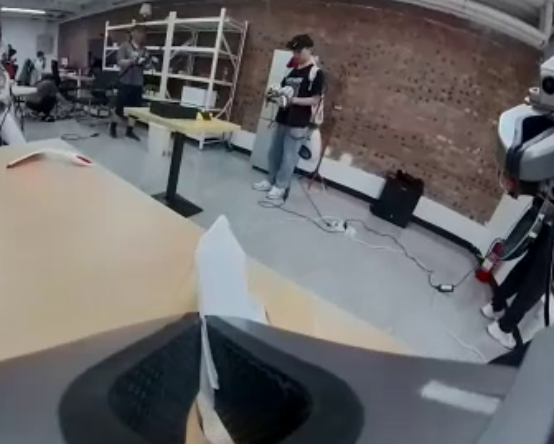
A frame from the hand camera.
Query: I want to know how far the point at 394,241 is from the point at 261,205. (in m) A rough figure will do. Digits only.
Result: 1.4
Query: Find the distance between the point at 178,129 and the camera. (in m) A rough figure will do. Digits only.
Result: 1.2
Query: Tell me by how much the point at 180,89 is farther from the camera than the point at 394,241. (in m) A rough figure will do. Digits only.
Result: 1.0
Query: How far away does the point at 139,205 sit from the point where this was shot? (in m) A rough figure will do. Digits only.
Result: 0.4
